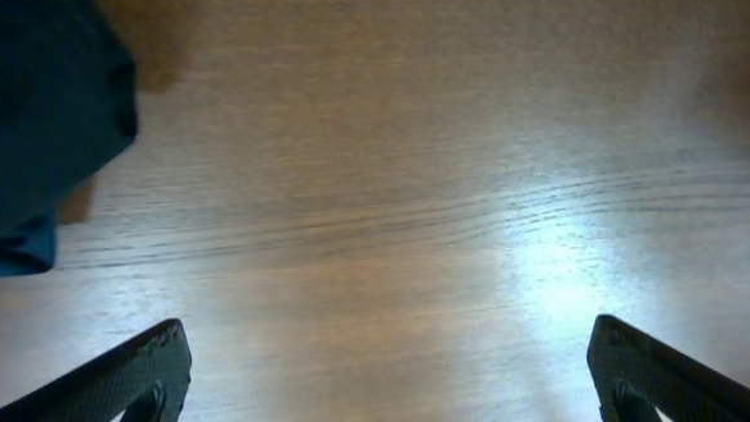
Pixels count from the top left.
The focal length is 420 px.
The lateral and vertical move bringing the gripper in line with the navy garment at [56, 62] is 5.2 inches to the left and 1.9 inches up.
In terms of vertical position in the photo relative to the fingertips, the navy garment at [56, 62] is further up.
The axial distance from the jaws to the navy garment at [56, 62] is 3.9 inches.
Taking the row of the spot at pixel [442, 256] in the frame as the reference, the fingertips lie below it.
